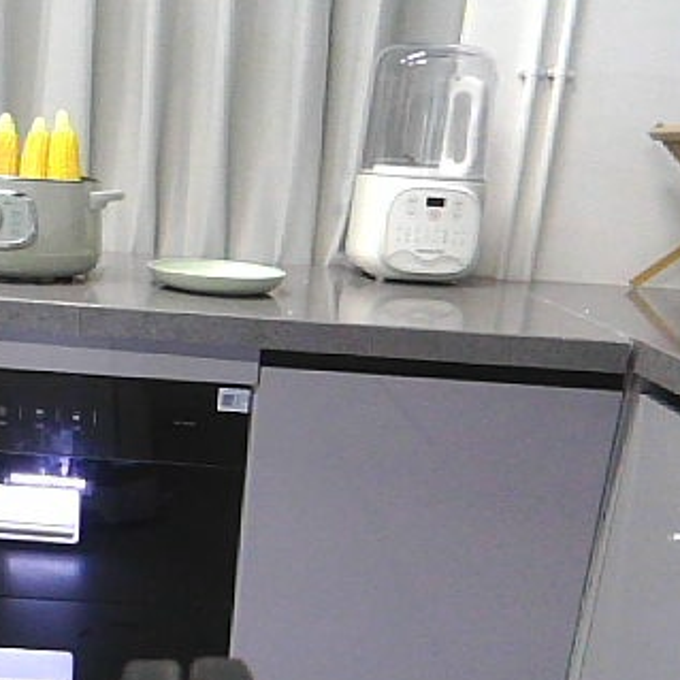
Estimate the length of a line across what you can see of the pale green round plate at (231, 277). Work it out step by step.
True size: about 17.8 cm
Edges: (151, 273), (281, 281)
Size in the image = sqrt((281 - 151)^2 + (281 - 273)^2) = 130 px
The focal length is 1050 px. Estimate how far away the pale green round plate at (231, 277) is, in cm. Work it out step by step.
Distance from the camera = focal length * true size / size in the image = 1050 * 17.8 / 130 = 143.8 cm
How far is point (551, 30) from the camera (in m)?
1.766
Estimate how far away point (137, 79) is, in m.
1.805
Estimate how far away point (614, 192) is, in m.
1.863
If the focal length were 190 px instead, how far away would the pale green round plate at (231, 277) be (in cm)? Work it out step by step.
Distance from the camera = focal length * true size / size in the image = 190 * 17.8 / 130 = 26.0 cm
